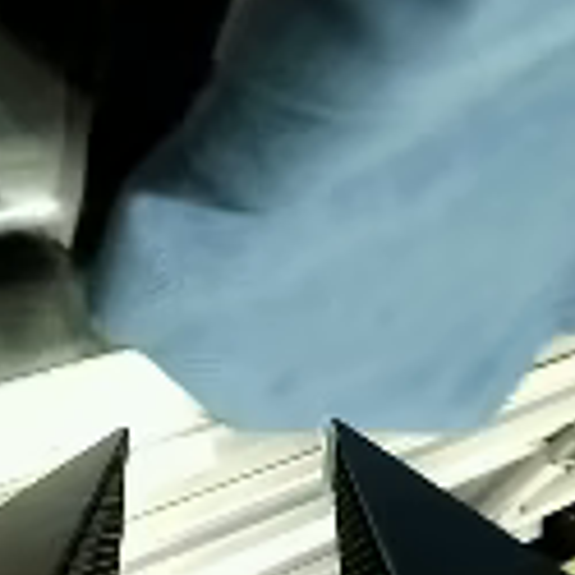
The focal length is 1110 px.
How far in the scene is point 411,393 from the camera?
269 millimetres

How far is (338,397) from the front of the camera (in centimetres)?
24.9

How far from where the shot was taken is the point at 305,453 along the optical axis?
0.281m

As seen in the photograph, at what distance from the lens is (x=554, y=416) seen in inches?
14.69

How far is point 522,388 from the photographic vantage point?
12.91 inches

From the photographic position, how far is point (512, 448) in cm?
38.6

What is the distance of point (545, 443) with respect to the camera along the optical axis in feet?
1.321
